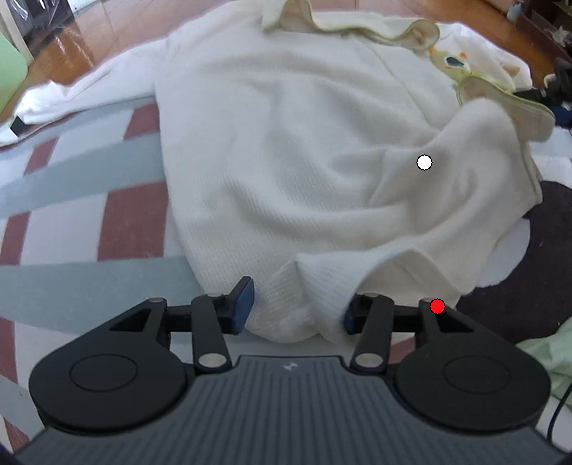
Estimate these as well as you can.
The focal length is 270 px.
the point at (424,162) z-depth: 6.7 in.
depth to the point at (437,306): 3.6 in.
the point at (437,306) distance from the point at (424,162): 4.6 in.
